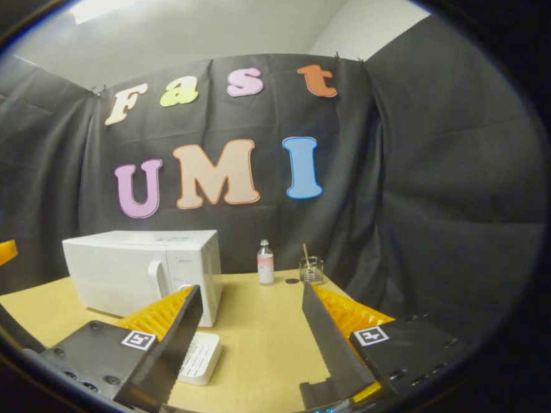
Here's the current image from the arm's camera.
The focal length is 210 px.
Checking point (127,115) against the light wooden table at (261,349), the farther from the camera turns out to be point (127,115).
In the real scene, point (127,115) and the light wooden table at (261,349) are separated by 1.308 m, point to point.
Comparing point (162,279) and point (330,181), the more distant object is point (330,181).
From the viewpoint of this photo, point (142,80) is 0.799 m away.
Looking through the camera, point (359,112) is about 0.848 m away.
